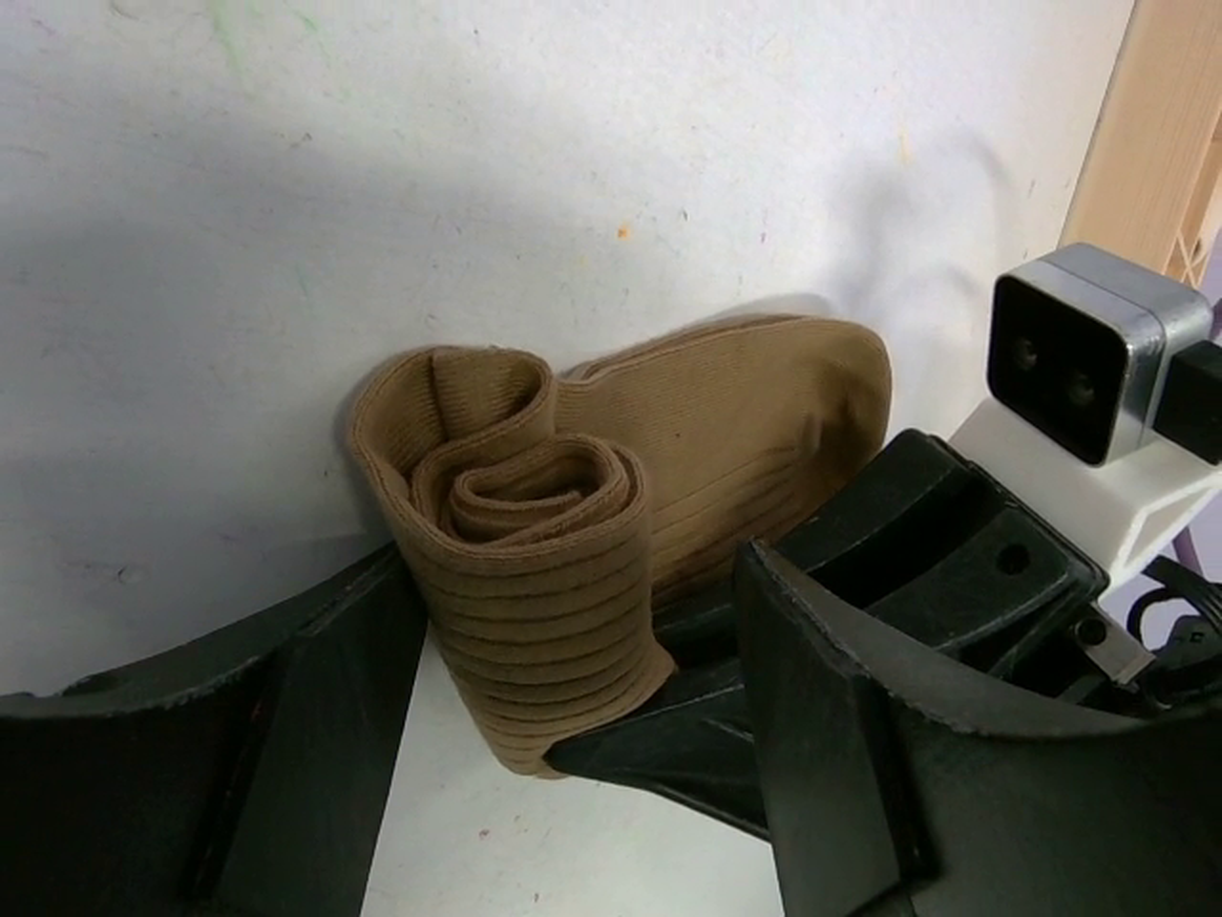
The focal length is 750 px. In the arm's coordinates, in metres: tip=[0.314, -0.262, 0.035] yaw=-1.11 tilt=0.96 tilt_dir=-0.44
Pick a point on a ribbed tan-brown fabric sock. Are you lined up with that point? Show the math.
Ribbed tan-brown fabric sock: at (554, 505)
Where the gripper would land if lowered straight down: (578, 552)
Gap right in the picture ≈ -0.006 m
Gap up in the picture ≈ 0.012 m
Picture right, in the arm's axes = (cos(yaw), sin(yaw)) = (cos(-1.11), sin(-1.11)) = (0.445, -0.896)
Picture up, in the arm's axes = (-sin(yaw), cos(yaw)) = (0.896, 0.445)
Move = gap right * picture right + gap up * picture up = -0.006 * (0.445, -0.896) + 0.012 * (0.896, 0.445) = (0.008, 0.011) m
Goal = tip + move = (0.314, -0.262) + (0.008, 0.011) = (0.322, -0.251) m
Length of the move = sqrt(0.008^2 + 0.011^2) = 0.014 m
Lined up (within 0.02 m)? 0.014 < 0.02, so yes
